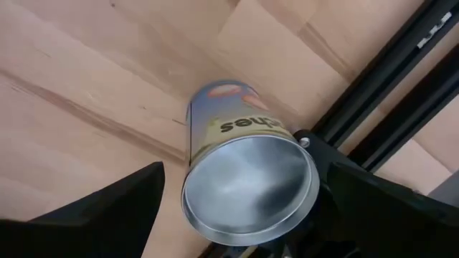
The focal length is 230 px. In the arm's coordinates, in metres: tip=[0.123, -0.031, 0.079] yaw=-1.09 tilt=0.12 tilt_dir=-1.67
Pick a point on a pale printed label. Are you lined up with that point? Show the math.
Pale printed label: pixel (228, 117)
Where the gripper would land: (227, 104)
Offset right in the image ~ -0.008 m
Offset up in the image ~ 0.017 m (measured parallel to the ground, though from here the point appears below the landing spot)
Image right, in the arm's axes = (cos(yaw), sin(yaw)) = (cos(-1.09), sin(-1.09)) = (0.462, -0.887)
Image up, in the arm's axes = (-sin(yaw), cos(yaw)) = (0.887, 0.462)
Move = offset right * image right + offset up * image up = -0.008 * (0.462, -0.887) + 0.017 * (0.887, 0.462) = (0.011, 0.015) m
New position = tip + move = (0.123, -0.031) + (0.011, 0.015) = (0.134, -0.016) m
Length of the move = sqrt(0.011**2 + 0.015**2) = 0.019 m
Lined up (within 0.02 m)? 0.019 < 0.02, so yes
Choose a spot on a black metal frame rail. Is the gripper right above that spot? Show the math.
Black metal frame rail: pixel (391, 72)
Where the gripper would land: (227, 104)
Offset right in the image ~ 0.135 m
Offset up in the image ~ 0.028 m
Image right, in the arm's axes = (cos(yaw), sin(yaw)) = (cos(-1.09), sin(-1.09)) = (0.462, -0.887)
Image up, in the arm's axes = (-sin(yaw), cos(yaw)) = (0.887, 0.462)
Move = offset right * image right + offset up * image up = 0.135 * (0.462, -0.887) + 0.028 * (0.887, 0.462) = (0.087, -0.107) m
New position = tip + move = (0.123, -0.031) + (0.087, -0.107) = (0.210, -0.138) m
Length of the move = sqrt(0.087**2 + (-0.107)**2) = 0.138 m
Lined up (within 0.02 m)? 0.138 >= 0.02, so no
